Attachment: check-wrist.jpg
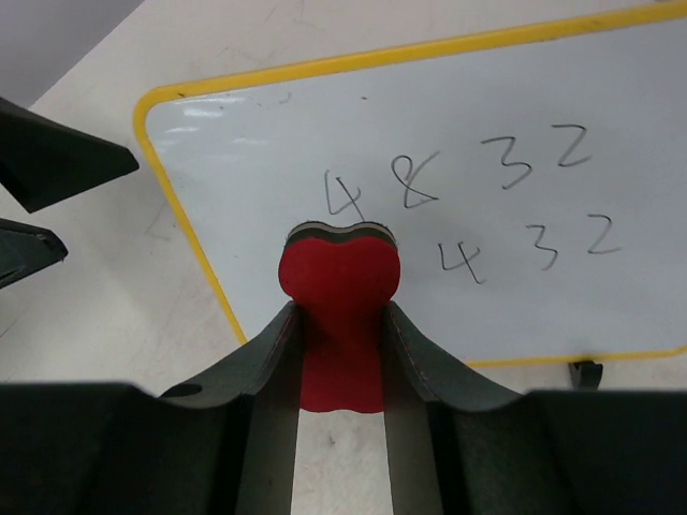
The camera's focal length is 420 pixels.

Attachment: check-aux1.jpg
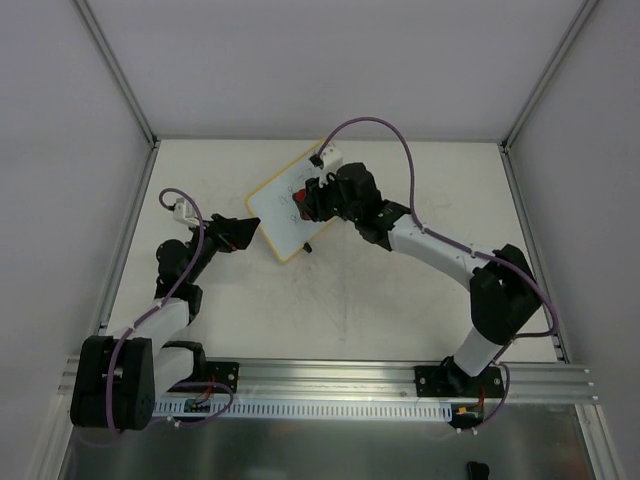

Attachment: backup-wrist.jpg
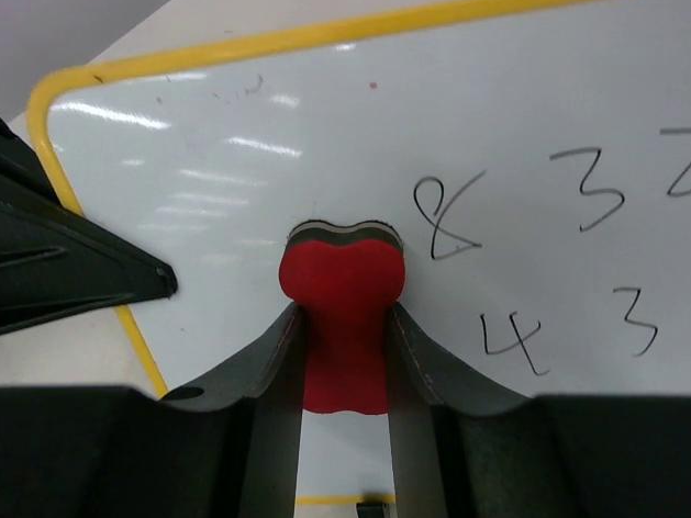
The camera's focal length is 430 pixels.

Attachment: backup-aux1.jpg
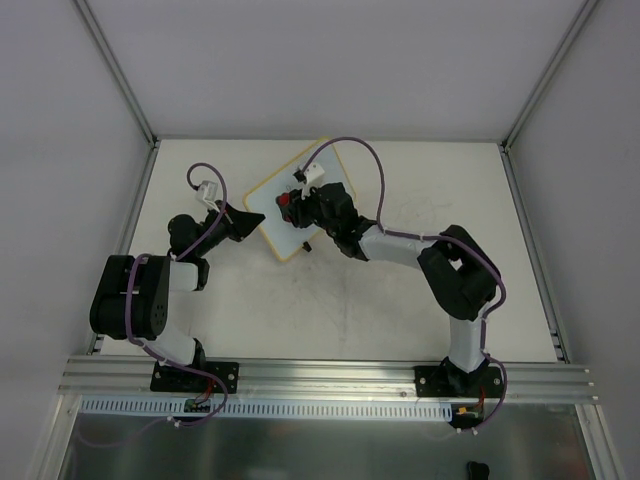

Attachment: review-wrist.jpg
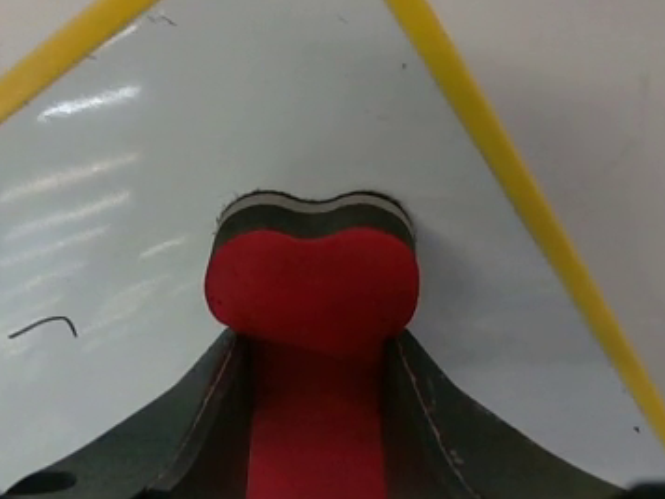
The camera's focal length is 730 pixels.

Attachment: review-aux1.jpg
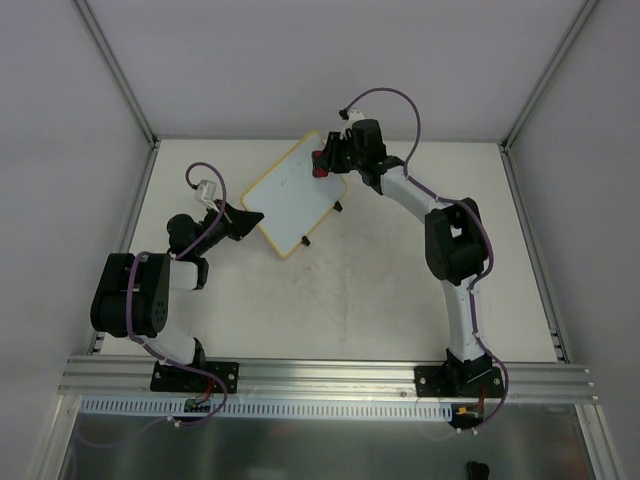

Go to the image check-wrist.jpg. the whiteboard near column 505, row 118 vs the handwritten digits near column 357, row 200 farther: handwritten digits
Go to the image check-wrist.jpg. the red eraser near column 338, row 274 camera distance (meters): 0.131
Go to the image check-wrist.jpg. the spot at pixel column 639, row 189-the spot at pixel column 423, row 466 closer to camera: spot at pixel column 423, row 466
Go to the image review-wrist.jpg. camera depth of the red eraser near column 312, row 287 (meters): 0.131
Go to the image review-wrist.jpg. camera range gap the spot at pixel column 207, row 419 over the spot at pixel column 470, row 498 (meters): 0.028
